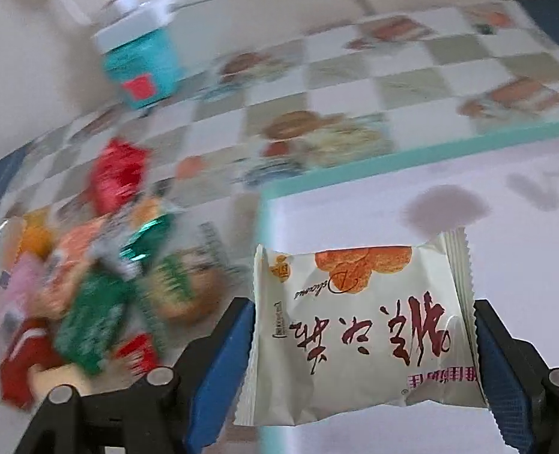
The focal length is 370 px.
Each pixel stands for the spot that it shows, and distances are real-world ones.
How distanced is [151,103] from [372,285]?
44.7cm

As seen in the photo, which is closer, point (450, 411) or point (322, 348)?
point (322, 348)

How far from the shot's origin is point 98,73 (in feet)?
1.59

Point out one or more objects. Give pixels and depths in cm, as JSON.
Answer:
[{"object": "white cake packet", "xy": [358, 334], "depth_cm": 10.3}]

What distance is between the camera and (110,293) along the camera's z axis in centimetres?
24.8

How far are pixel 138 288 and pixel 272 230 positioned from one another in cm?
10.9

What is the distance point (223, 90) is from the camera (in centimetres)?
40.8

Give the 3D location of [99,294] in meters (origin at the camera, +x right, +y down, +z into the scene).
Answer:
(-0.136, 0.051, 0.249)

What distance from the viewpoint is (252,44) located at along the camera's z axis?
1.510 ft

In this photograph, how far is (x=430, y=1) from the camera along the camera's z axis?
1.300 feet

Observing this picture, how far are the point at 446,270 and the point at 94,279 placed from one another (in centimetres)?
25.2

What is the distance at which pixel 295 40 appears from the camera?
0.43 metres

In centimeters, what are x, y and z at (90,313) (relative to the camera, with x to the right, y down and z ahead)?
(-14.2, 6.3, 24.2)

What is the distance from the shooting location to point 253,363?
0.11 metres

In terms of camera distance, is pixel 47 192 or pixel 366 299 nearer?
pixel 366 299

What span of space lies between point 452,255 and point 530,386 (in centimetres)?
5.8

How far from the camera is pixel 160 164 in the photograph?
35.8 cm

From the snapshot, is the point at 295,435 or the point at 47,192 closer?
the point at 295,435
